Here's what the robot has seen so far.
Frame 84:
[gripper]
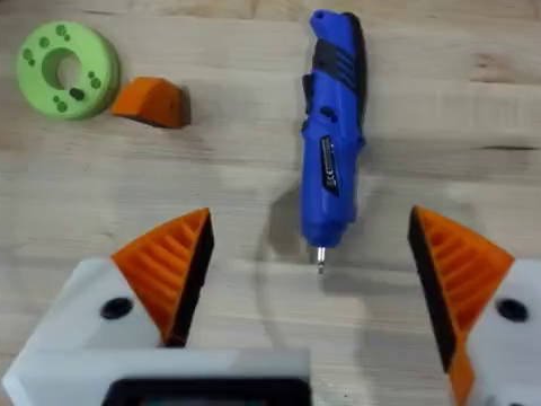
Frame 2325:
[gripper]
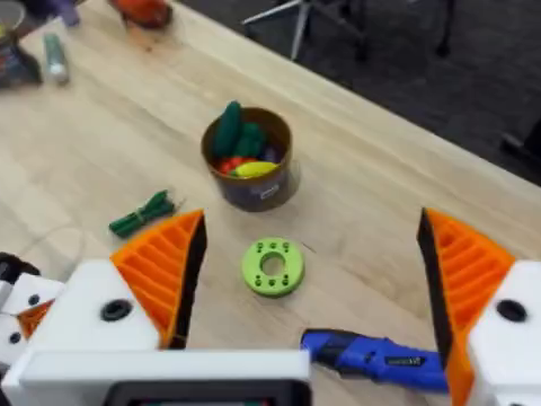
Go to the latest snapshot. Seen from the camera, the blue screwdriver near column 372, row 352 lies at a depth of 0.503 metres.
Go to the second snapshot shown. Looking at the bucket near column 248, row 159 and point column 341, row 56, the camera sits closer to the bucket near column 248, row 159.
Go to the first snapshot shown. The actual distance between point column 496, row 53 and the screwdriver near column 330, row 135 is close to 0.174 metres.
